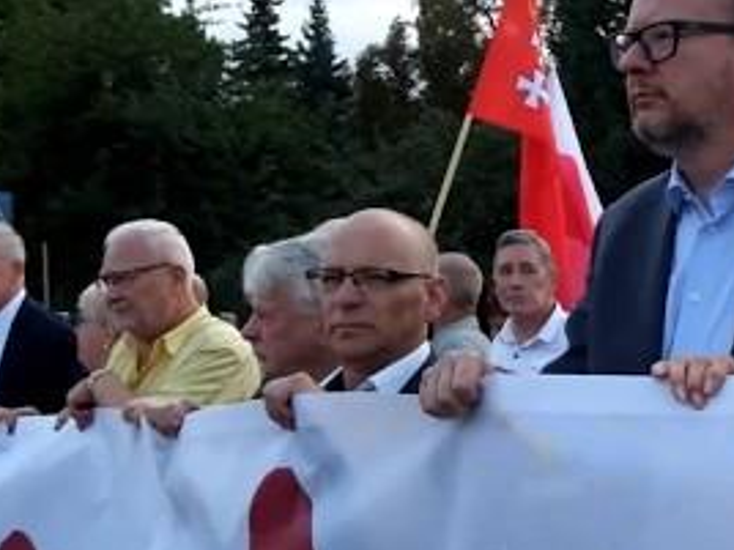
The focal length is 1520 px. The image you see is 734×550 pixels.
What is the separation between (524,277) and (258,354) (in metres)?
2.50

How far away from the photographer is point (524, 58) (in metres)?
7.24

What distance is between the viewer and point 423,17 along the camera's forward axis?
167 feet

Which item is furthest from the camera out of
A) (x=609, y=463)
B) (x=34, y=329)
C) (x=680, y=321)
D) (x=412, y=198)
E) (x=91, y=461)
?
(x=412, y=198)

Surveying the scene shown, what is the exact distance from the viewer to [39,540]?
3422 mm

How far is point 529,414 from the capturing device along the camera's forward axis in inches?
84.4

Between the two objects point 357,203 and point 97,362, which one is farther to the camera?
point 357,203

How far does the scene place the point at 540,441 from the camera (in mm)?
2108

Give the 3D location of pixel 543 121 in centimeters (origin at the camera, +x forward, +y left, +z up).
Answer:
(708, -82, 71)

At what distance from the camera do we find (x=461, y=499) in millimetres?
2175

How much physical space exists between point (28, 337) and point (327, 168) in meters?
28.6

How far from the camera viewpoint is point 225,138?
106 feet

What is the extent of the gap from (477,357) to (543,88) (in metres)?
5.13

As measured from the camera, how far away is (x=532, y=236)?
6.04 metres

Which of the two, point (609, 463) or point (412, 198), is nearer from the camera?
point (609, 463)

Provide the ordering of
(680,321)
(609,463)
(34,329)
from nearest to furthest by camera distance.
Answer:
(609,463) → (680,321) → (34,329)

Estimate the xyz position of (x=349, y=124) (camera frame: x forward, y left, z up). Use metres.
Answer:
(44.73, 0.50, 4.36)

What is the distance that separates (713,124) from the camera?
2617 millimetres

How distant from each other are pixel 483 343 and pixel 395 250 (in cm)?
50

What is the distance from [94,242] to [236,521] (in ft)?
100

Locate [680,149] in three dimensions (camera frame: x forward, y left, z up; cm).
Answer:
(265, -55, 22)

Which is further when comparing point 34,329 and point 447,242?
point 447,242

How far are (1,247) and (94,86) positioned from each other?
29289 millimetres
